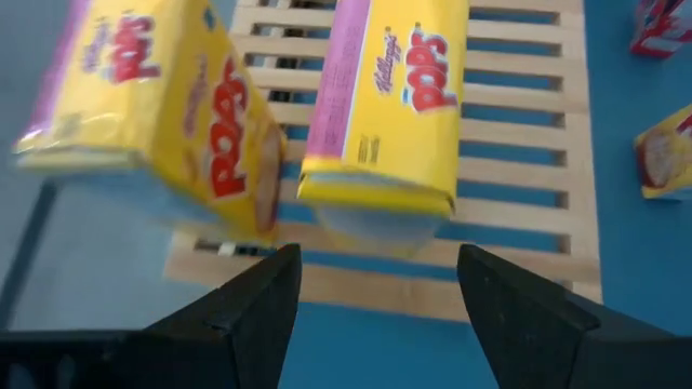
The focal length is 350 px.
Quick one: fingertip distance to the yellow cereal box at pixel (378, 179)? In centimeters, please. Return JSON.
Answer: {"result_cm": 3.1}
